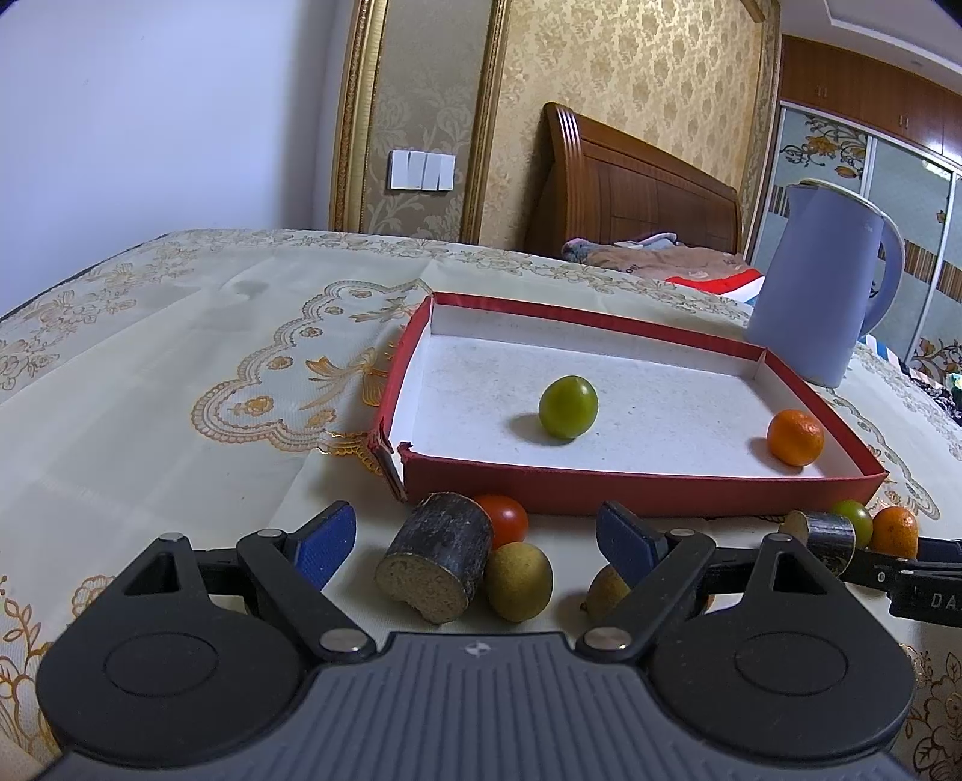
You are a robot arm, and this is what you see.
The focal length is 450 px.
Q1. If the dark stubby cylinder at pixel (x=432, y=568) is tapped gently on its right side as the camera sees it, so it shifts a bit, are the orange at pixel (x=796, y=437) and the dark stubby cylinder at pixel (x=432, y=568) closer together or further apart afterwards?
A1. further apart

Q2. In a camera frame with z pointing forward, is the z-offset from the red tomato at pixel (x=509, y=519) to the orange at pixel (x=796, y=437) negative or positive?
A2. positive

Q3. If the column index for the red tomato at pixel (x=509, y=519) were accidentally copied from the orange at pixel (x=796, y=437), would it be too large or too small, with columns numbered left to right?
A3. too large

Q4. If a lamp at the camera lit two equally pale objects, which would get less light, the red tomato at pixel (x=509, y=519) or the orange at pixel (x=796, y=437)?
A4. the orange

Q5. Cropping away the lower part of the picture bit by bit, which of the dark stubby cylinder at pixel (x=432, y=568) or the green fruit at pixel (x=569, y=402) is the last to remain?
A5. the green fruit

